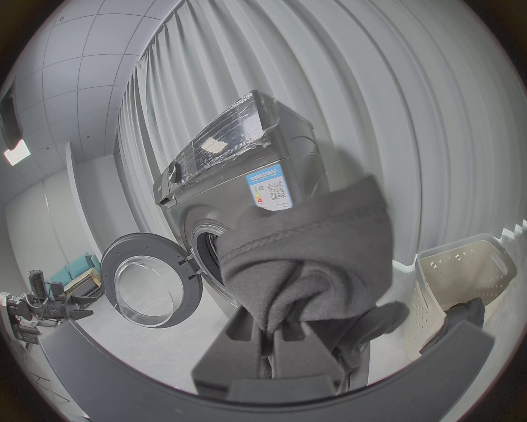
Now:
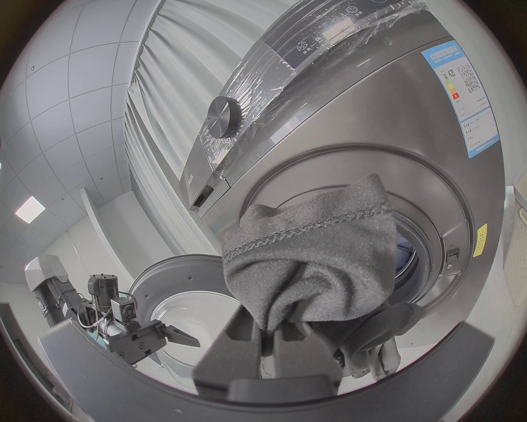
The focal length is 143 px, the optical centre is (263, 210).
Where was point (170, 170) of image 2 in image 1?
[153, 157]
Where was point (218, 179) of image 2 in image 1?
[172, 197]
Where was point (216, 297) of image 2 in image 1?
[160, 263]
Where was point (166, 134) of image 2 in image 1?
[157, 121]
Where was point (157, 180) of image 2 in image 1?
[139, 159]
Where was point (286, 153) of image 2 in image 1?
[196, 201]
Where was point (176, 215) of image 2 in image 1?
[148, 195]
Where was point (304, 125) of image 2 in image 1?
[201, 193]
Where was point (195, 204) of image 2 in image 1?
[160, 203]
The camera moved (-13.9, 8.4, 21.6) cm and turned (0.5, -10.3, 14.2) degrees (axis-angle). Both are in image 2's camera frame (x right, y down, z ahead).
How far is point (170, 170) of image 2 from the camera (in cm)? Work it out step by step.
Same point in image 1: (153, 157)
Lens distortion: too large to triangulate
Depth ≈ 117.0 cm
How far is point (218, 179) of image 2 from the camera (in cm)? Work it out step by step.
Same point in image 1: (172, 197)
Lens distortion: too large to triangulate
Depth ≈ 25.0 cm
